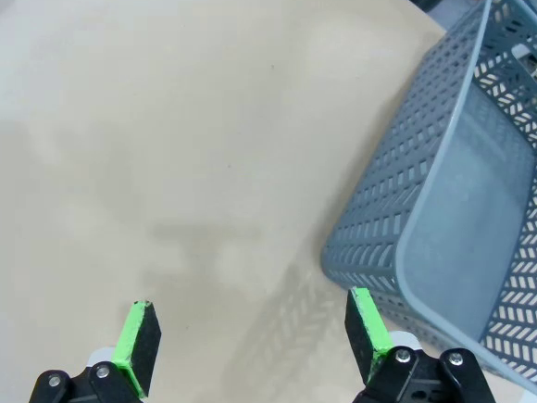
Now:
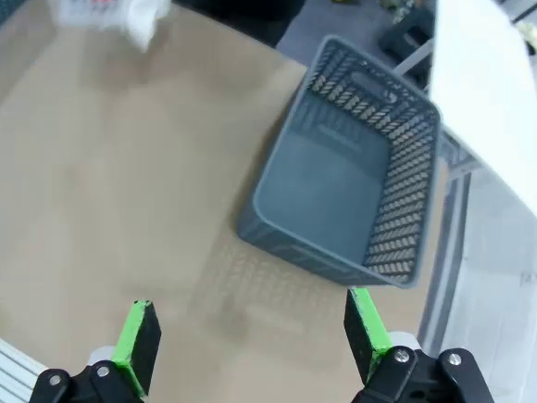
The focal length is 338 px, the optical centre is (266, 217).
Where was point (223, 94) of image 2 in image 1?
[327, 31]
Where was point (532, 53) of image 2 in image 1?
out of view
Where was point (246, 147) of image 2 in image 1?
[356, 121]
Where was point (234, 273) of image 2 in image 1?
[304, 329]
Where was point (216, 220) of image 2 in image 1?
[290, 237]
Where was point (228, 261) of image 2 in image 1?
[297, 309]
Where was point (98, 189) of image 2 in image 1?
[99, 157]
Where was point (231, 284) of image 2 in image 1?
[296, 345]
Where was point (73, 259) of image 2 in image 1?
[47, 268]
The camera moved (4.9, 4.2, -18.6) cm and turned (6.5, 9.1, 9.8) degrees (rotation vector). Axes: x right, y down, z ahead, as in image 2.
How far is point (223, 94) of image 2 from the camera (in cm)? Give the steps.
Same point in image 1: (327, 31)
Lens distortion: too large to triangulate
Depth by eye ≈ 49.4 cm
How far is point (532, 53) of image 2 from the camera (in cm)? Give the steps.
Same point in image 1: out of view, so can't triangulate
Depth by eye ≈ 144.2 cm
